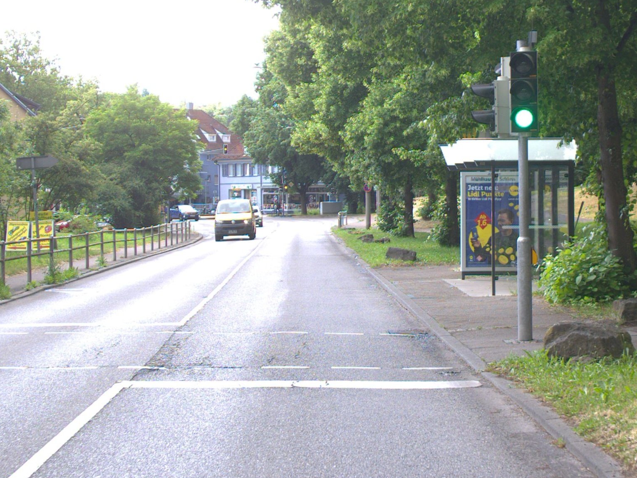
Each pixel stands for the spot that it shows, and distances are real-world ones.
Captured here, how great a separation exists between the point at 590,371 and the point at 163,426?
13.3ft

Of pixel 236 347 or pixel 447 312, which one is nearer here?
pixel 236 347

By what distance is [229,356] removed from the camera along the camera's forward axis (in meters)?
15.7

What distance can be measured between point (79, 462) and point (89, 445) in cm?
62

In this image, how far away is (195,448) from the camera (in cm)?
958

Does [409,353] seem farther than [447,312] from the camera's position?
No

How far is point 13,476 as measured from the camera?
849 cm

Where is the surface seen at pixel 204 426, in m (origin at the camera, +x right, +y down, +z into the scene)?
(-0.84, 1.37, 10.52)

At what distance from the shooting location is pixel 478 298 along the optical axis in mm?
24421

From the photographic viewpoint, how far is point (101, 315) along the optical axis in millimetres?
21801

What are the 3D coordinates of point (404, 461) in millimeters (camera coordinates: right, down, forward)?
(535, 1379, 8890)

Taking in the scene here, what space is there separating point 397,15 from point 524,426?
30.8 feet

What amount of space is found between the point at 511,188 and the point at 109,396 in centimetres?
1768

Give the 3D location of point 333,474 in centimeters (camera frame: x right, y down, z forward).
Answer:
(9, 140, 856)

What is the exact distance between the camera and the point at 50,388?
506 inches

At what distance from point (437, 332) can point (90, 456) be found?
34.4 ft

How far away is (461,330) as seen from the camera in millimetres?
18600

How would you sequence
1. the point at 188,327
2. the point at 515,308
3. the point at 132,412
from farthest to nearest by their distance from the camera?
the point at 515,308, the point at 188,327, the point at 132,412

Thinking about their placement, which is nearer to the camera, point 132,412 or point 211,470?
point 211,470

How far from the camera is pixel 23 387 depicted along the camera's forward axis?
13109 millimetres

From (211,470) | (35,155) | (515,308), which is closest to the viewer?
(211,470)

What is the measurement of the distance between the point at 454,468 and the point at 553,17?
402 inches

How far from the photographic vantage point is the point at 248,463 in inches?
352
